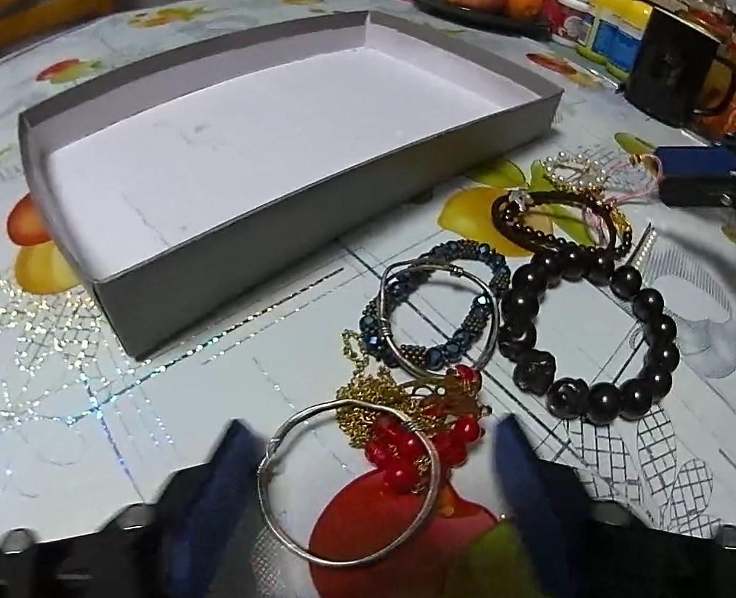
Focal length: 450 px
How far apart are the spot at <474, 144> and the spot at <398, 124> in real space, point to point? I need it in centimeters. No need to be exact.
approximately 6 centimeters
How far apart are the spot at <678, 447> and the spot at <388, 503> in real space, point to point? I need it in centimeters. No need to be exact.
approximately 11 centimeters
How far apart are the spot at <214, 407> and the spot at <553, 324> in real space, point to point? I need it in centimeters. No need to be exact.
approximately 13 centimeters
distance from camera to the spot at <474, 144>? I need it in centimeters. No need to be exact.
approximately 22 centimeters
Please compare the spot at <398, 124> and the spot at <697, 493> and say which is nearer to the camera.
the spot at <697, 493>
